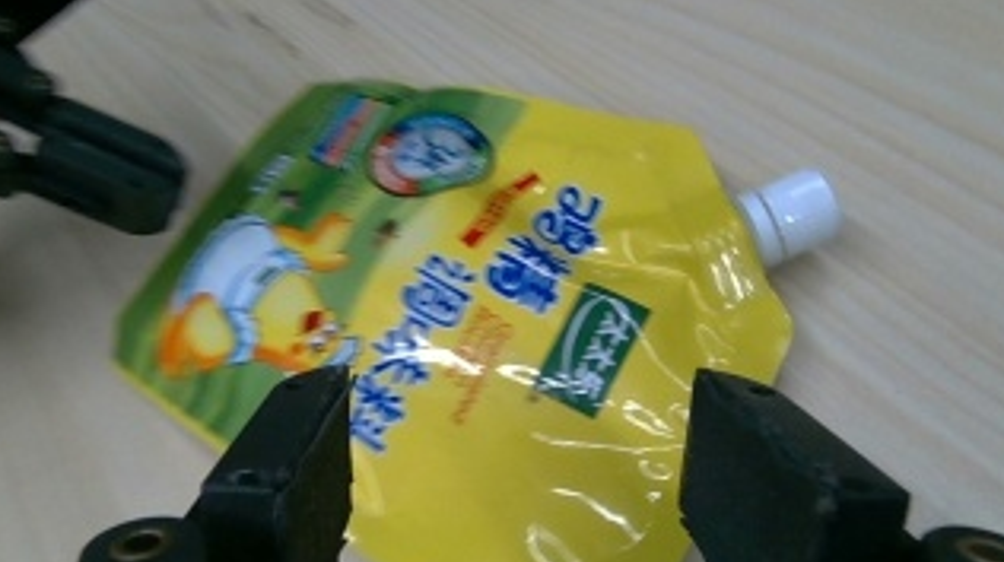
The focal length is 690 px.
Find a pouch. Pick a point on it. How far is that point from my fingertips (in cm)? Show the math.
Where the fingertips would meet: at (504, 405), depth ≈ 11.2 cm
Pouch: at (494, 303), depth ≈ 19.3 cm
Ahead = object depth − fingertip depth = 19.3 − 11.2 = 8.1 cm
Right of the fingertips ≈ 0.3 cm
Down from the fingertips ≈ -2.4 cm
Distance = √(ahead² + right² + down²) = √(8.1² + 0.3² + (-2.4)²) = 8.5 cm
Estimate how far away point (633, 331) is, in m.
0.181
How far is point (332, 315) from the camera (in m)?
0.207
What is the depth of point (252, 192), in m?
0.243
